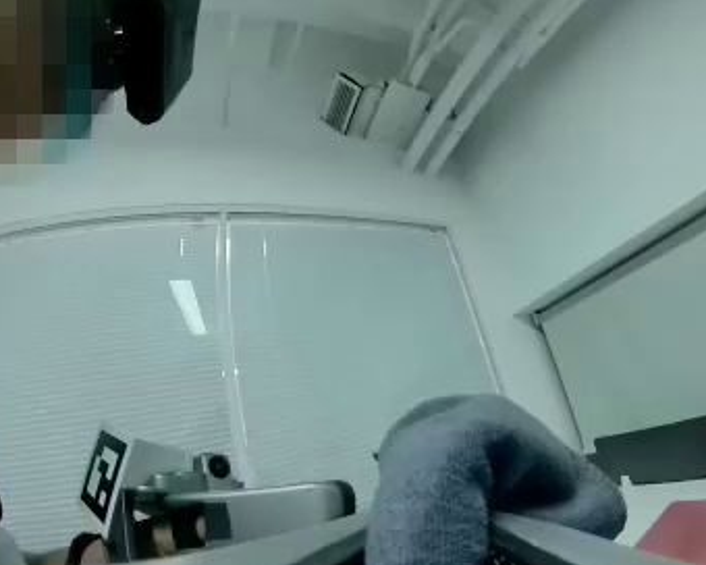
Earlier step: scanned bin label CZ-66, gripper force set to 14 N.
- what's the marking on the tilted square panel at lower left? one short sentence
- It has a blocky black-and-white marker pattern, like a fiducial tag.
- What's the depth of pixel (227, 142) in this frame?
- 1.64 m.
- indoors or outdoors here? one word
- Indoors
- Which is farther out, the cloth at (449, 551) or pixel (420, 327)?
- Pixel (420, 327).
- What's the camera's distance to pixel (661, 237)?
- 0.85 m.
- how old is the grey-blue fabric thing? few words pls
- Can't tell from the photo
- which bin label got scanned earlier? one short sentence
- The scanned bin label was CZ-66.
